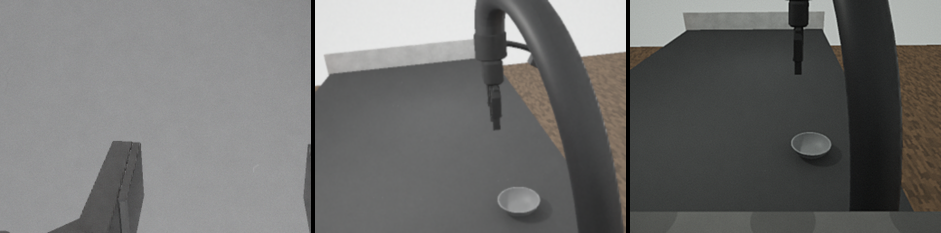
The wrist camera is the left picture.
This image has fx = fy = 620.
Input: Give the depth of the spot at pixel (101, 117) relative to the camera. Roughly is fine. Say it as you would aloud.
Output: Thirty-eight centimetres
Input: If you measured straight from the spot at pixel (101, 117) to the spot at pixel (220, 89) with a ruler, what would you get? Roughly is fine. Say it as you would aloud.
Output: Seven centimetres
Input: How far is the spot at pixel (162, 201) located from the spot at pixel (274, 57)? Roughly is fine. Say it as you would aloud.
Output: Twelve centimetres
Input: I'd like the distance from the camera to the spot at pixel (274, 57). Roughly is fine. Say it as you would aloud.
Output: Thirty-five centimetres
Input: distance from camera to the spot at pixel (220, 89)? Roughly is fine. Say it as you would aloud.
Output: Thirty-seven centimetres
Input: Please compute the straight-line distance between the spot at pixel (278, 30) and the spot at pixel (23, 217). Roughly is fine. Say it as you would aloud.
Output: Twenty-one centimetres
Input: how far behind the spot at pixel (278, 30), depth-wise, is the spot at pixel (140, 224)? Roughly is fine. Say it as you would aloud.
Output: Seven centimetres
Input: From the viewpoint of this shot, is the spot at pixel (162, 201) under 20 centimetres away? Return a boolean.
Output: False
